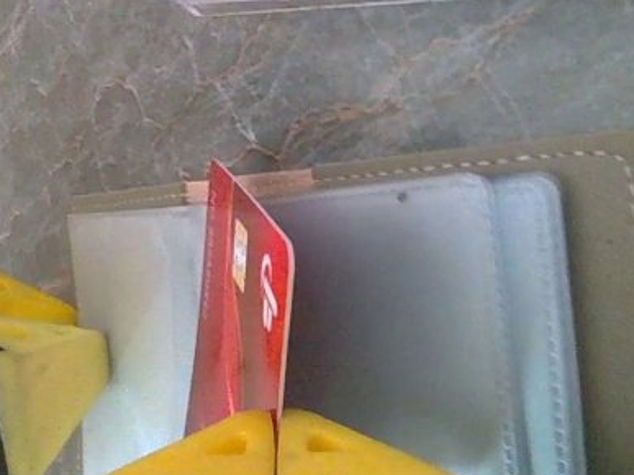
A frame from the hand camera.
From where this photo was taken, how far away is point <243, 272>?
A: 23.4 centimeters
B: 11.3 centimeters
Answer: B
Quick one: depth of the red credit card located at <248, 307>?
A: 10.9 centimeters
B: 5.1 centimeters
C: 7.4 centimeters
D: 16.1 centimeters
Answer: A
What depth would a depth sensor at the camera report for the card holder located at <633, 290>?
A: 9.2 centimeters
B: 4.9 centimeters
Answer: A
